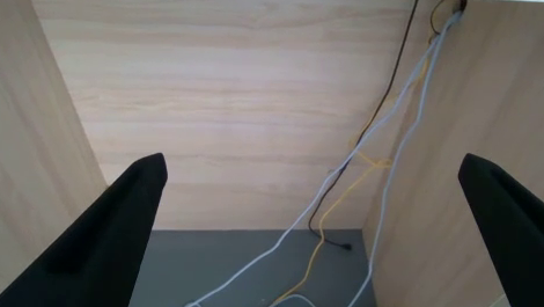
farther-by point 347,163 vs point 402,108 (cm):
12
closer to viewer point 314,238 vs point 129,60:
point 129,60
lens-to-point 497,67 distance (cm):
56
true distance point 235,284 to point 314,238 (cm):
26
